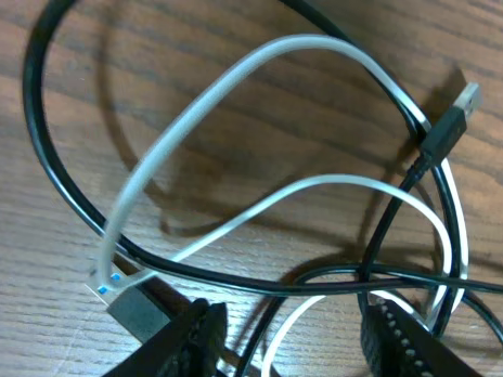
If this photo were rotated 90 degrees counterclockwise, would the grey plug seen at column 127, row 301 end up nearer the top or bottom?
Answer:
bottom
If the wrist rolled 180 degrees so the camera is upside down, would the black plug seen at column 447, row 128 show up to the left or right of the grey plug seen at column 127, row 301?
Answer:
left
